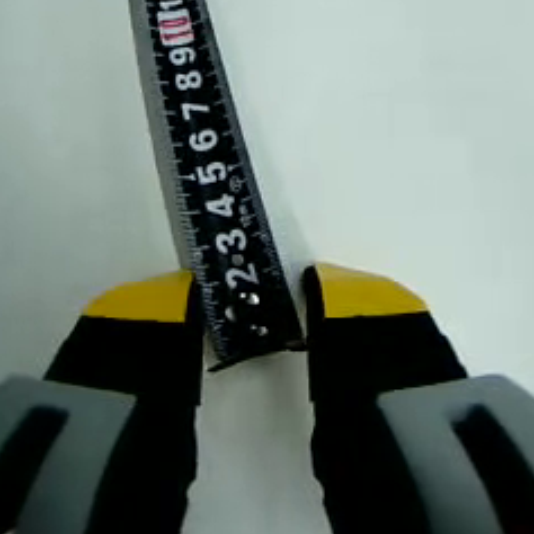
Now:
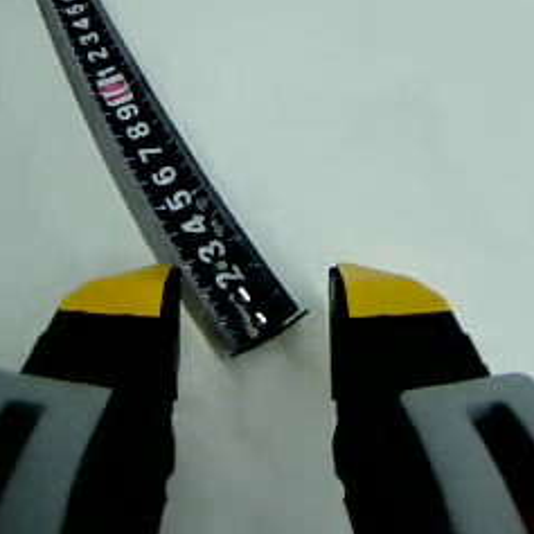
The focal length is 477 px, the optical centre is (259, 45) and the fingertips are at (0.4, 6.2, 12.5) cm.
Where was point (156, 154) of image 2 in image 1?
[201, 112]
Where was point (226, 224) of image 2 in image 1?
[255, 215]
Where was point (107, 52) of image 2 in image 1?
out of view
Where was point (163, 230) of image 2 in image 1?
[185, 205]
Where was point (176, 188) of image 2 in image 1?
[213, 158]
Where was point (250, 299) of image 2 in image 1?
[257, 305]
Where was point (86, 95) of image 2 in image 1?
[142, 27]
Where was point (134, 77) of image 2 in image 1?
[199, 17]
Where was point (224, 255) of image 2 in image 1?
[243, 249]
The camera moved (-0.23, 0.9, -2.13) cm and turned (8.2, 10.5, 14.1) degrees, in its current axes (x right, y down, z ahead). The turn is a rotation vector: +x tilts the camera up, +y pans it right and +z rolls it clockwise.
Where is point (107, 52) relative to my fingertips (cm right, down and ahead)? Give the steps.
Match in image 1: out of view, so can't triangulate
Estimated depth ≈ 18.3 cm
Right of the camera ≈ -6.1 cm
Down from the camera ≈ 0.3 cm
From the fingertips = (right, down, depth) - fingertips = (-6.1, 0.3, 18.3) - (0.4, 6.2, 12.5) = (-6.5, -5.9, 5.8) cm
Is that point where the fingertips would close? no
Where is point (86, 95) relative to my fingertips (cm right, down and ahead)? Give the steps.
Match in image 1: (142, 27)
Lens distortion: too large to triangulate
Estimated depth ≈ 17.5 cm
Right of the camera ≈ -6.7 cm
Down from the camera ≈ 1.9 cm
From the fingertips = (right, down, depth) - fingertips = (-6.7, 1.9, 17.5) - (0.4, 6.2, 12.5) = (-7.1, -4.3, 5.0) cm
Is that point where the fingertips would close? no
